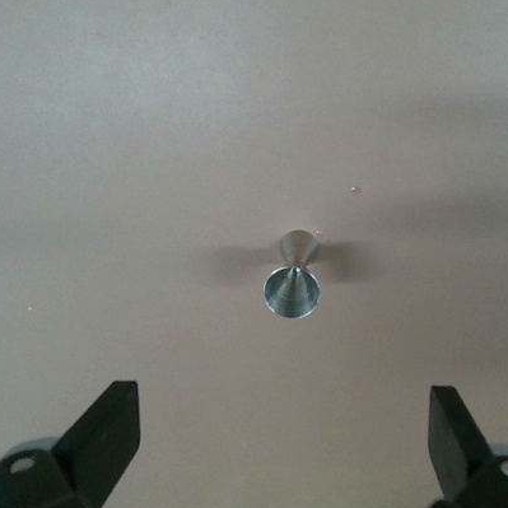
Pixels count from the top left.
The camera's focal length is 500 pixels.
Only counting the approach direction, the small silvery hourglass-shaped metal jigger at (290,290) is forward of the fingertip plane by 27.1 cm.
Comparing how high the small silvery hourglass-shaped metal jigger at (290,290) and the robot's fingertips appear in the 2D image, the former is higher.
